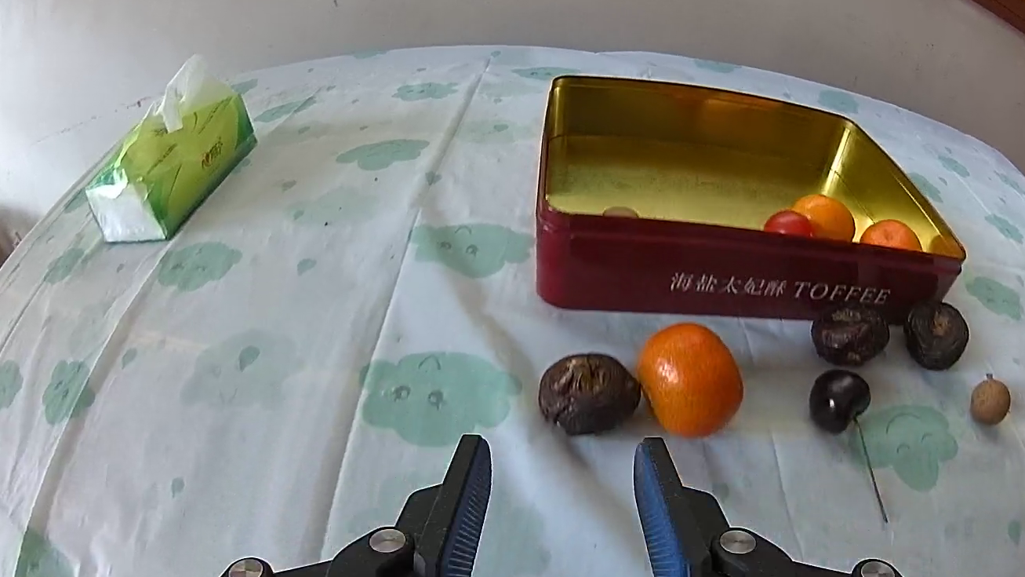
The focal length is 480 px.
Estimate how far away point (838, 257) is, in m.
0.194
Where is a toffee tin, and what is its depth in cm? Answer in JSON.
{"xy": [745, 282], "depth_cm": 20.7}
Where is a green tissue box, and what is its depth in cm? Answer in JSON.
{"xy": [172, 165], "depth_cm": 24.2}
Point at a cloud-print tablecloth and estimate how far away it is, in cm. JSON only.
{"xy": [242, 341], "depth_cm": 19.9}
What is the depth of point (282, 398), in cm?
18.1
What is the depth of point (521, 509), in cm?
15.8
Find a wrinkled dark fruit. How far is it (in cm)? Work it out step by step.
Pixel: (588, 392)
Opposite edges: (585, 353), (593, 433)
Size in pixels = sqrt((593 - 585)^2 + (433 - 353)^2) = 80 px
Real size ≈ 2.9 cm
Distance = focal length * real size / size in pixels = 480 * 2.9 / 80 = 17.4 cm
